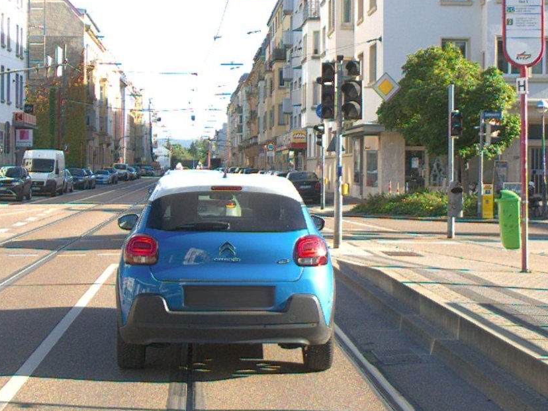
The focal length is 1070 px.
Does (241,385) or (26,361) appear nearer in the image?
(241,385)

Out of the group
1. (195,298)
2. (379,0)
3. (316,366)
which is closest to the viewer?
(195,298)

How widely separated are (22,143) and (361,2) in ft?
85.0

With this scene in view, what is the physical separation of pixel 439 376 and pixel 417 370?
1.21 feet

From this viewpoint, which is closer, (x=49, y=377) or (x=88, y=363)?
(x=49, y=377)

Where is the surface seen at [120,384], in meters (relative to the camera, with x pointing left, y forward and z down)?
(1.10, 7.67, 1.22)

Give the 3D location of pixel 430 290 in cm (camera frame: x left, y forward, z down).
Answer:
(-155, 1072, 81)

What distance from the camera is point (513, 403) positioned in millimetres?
7148

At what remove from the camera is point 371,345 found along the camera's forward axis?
9568 mm

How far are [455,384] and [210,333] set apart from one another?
180 centimetres

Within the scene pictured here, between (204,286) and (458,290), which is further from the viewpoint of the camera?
(458,290)

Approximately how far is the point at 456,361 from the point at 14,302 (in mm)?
5606

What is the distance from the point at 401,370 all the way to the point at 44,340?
3.14 meters

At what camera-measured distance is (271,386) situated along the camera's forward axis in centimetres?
774

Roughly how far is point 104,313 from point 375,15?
3925cm

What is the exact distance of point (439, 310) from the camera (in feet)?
33.1

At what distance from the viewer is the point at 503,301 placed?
9845mm

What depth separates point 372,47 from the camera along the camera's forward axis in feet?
165

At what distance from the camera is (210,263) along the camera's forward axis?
772 centimetres

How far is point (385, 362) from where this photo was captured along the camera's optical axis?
28.8ft

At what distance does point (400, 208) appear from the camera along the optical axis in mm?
38099

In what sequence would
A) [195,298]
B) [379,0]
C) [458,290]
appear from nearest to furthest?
[195,298] → [458,290] → [379,0]

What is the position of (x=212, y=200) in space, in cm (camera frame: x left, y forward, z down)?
(46, 796, -3)
